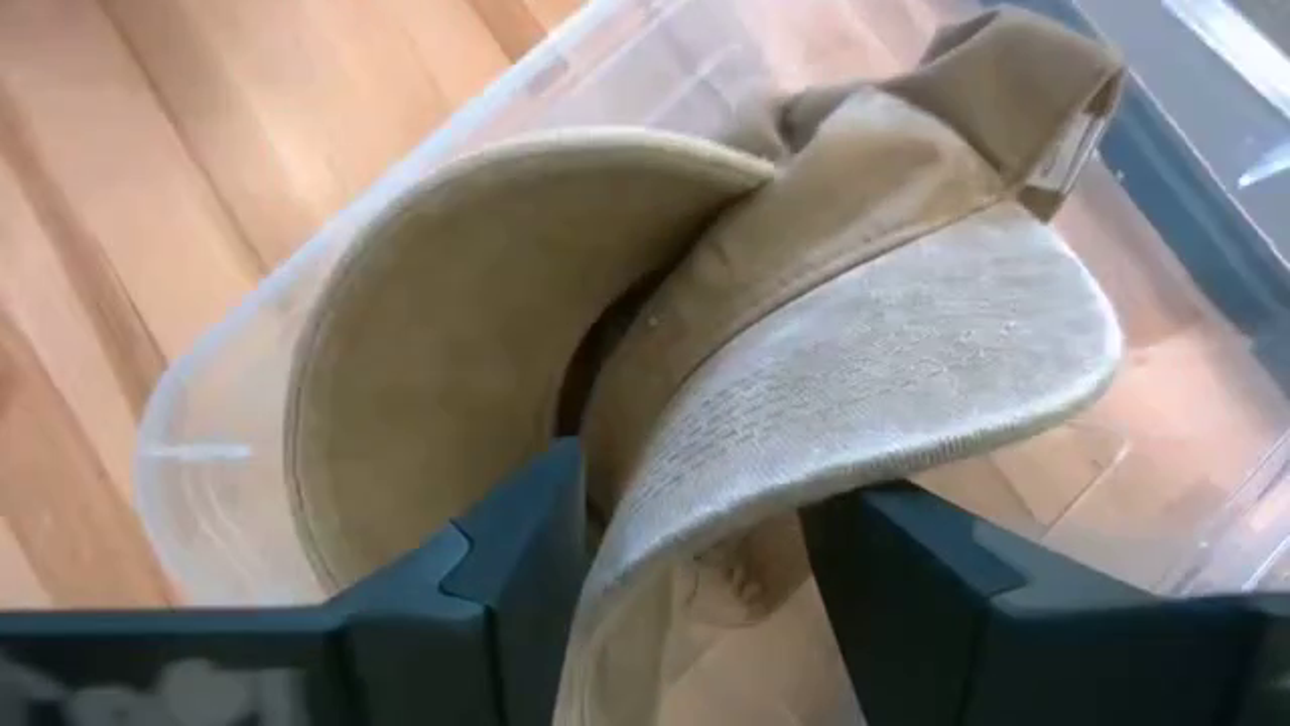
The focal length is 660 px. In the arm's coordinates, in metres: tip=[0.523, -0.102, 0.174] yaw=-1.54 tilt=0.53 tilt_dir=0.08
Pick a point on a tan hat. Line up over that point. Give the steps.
Tan hat: at (809, 345)
Going straight down, the gripper lands at: (707, 475)
Offset right in the image ≈ 0.017 m
Offset up in the image ≈ 0.021 m
Image right, in the arm's axes = (cos(yaw), sin(yaw)) = (cos(-1.54), sin(-1.54)) = (0.031, -1.000)
Image up, in the arm's axes = (-sin(yaw), cos(yaw)) = (1.000, 0.031)
Move = offset right * image right + offset up * image up = 0.017 * (0.031, -1.000) + 0.021 * (1.000, 0.031) = (0.022, -0.016) m
Target = tip + move = (0.523, -0.102) + (0.022, -0.016) = (0.545, -0.118) m
Length of the move = sqrt(0.022^2 + (-0.016)^2) = 0.027 m
Lined up before moving (within 0.02 m)? 0.027 >= 0.02, so no
